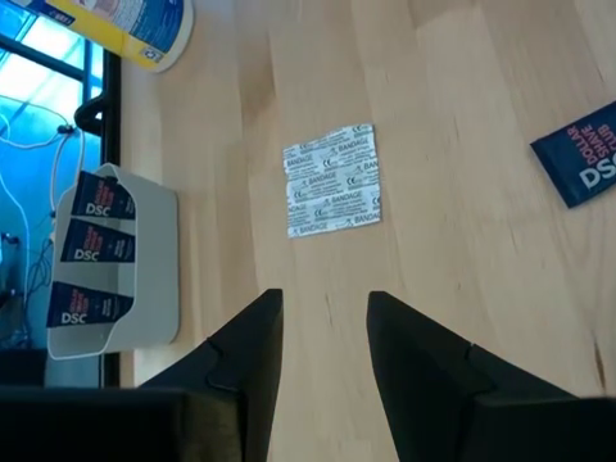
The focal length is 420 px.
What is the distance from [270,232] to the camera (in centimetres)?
38.1

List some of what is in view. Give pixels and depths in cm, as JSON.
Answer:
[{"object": "silvery blister packet", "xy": [333, 181], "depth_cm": 34.8}]

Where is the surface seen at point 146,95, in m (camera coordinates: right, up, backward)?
(-0.222, 0.186, -0.559)

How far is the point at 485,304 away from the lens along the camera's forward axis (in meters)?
0.263

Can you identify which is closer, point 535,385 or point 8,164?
point 535,385

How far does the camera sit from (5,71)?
378.8cm

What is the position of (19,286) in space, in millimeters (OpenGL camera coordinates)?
(-2055, -398, -2829)

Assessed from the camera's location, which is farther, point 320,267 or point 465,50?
point 320,267

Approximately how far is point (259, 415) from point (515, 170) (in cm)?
24.8

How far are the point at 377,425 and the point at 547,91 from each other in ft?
0.800

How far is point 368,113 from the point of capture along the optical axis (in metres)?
0.339

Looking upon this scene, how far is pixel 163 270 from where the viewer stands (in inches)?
17.01

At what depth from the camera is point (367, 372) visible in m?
0.302

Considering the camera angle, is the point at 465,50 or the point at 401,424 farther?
the point at 465,50

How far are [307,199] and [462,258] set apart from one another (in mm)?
140

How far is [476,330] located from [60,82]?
3515 millimetres

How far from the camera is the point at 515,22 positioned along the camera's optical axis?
0.281 metres

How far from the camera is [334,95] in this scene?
0.363 m
